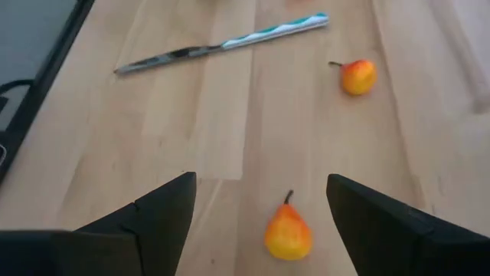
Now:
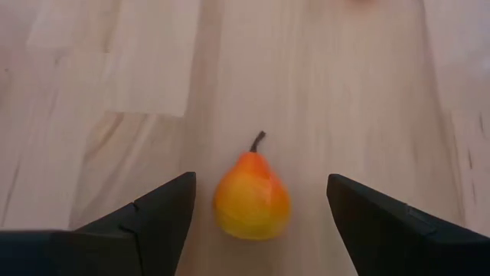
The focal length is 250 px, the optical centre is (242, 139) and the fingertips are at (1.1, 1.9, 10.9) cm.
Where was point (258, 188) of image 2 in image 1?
[291, 226]
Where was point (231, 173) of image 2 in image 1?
[273, 219]
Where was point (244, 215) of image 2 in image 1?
[283, 244]
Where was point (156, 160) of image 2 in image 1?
[223, 211]
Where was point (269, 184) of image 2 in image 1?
[298, 223]
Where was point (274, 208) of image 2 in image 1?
[302, 240]
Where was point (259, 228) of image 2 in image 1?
[292, 251]
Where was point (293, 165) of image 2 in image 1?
[312, 214]
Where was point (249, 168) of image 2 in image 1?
[285, 214]
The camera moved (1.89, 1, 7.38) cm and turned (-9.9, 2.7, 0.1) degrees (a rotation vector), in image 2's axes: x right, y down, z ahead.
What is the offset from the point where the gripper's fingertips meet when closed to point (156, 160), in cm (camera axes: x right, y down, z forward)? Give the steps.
Same point in image 1: (223, 211)
Lens distortion: small
Without the rotation = (223, 211) rotated by (9.9, -2.7, -0.1) degrees = (212, 166)
Shift in x = 212 − 156 = 56 px
Pixels from centre = 212 − 242 = -30 px
Depth = (focal length × move right − pixels from centre × move ahead) / shift = (250 × 1.89 − (-30) × 7.38) / 56 = (472.5 − (-221.4)) / 56 = 693.9 / 56 = 12.4 cm
Right of the camera = (x − centre x) × depth / focal length = (156 − 242) × 12.4 / 250 = -4.3 cm
Down from the camera = (y − centre y) × depth / focal length = (160 − 139) × 12.4 / 250 = 1.0 cm
Offset = (right, down, depth) − fingertips = (-4.3, 1.0, 12.4) − (1.1, 1.9, 10.9) = (-5.4, -0.9, 1.5) cm
Would the fingertips close on that exact spot? no
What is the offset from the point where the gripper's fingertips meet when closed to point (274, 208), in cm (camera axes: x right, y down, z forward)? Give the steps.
Same point in image 1: (302, 240)
Lens distortion: small
Without the rotation = (302, 240) rotated by (9.9, -2.7, -0.1) degrees = (287, 192)
Shift in y = 192 − 208 = -16 px
Pixels from centre = 192 − 139 = 53 px
Depth = (focal length × move down − pixels from centre × move ahead) / shift = (250 × 1 − 53 × 7.38) / (-16) = (250 − 391.14) / (-16) = -141.14 / (-16) = 8.8 cm
Right of the camera = (x − centre x) × depth / focal length = (274 − 242) × 8.8 / 250 = 1.1 cm
Down from the camera = (y − centre y) × depth / focal length = (208 − 139) × 8.8 / 250 = 2.4 cm
Offset = (right, down, depth) − fingertips = (1.1, 2.4, 8.8) − (1.1, 1.9, 10.9) = (0.0, 0.5, -2.1) cm
Would the fingertips close on that exact spot? yes
